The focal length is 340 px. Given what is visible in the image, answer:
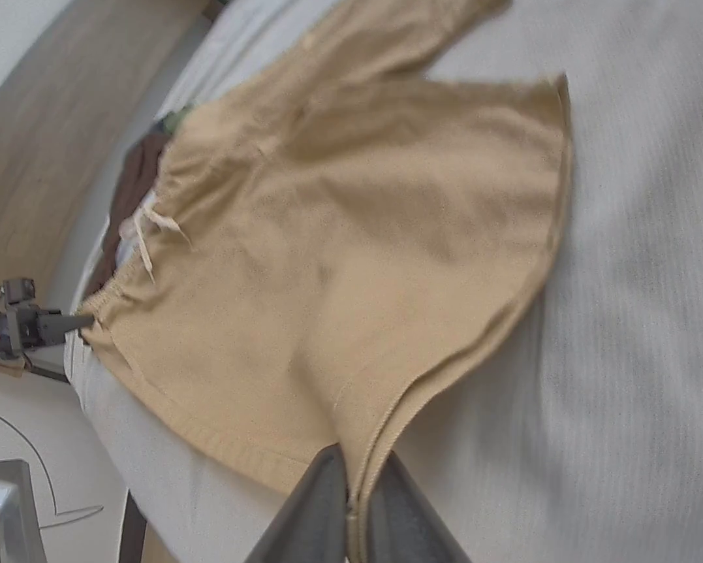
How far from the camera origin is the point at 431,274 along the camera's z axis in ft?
0.52

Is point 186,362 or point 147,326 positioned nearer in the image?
point 186,362

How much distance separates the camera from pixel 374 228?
7.58 inches

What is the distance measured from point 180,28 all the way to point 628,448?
149.1 cm

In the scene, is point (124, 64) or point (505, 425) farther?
point (124, 64)

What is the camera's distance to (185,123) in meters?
0.43

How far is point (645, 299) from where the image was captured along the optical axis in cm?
10.5

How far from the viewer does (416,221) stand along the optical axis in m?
0.17

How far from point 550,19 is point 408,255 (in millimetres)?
186

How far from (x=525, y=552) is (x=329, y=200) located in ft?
0.71

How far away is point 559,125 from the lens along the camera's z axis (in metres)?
0.14

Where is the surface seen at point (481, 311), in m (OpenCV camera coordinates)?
(0.051, 0.012, 0.129)

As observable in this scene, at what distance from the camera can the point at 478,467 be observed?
4.96 inches

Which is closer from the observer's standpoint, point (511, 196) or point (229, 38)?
point (511, 196)

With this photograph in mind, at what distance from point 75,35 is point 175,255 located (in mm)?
1056

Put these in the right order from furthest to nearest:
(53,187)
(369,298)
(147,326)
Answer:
(53,187) → (147,326) → (369,298)

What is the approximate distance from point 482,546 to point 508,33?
29.1cm

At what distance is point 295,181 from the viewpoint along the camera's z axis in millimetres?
254

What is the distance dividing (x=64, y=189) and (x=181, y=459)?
2.998ft

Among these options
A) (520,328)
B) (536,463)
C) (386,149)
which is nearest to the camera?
(536,463)

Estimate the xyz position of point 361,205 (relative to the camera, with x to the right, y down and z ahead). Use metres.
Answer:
(0.006, -0.046, 0.202)

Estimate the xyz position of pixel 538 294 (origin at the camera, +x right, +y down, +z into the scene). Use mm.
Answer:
(79, 6, 133)

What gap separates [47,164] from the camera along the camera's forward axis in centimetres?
70.9
